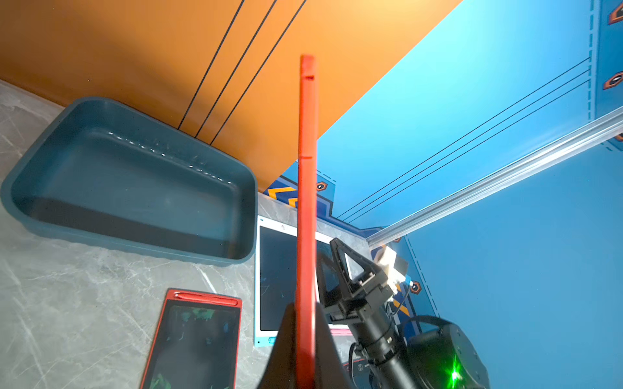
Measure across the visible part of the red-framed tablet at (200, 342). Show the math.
Actual size: about 14.1 cm
Opposite edges: (154, 338), (238, 346)
Size in the image = sqrt((238 - 154)^2 + (346 - 338)^2) = 84 px
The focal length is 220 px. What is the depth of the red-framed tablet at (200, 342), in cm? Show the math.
Distance = focal length * actual size / size in the image = 220 * 14.1 / 84 = 36.9 cm
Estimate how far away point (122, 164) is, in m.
0.42
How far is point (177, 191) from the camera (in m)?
0.47
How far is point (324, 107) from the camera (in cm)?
49.1
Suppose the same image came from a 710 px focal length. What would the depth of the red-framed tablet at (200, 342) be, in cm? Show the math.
Distance = focal length * actual size / size in the image = 710 * 14.1 / 84 = 119.2 cm
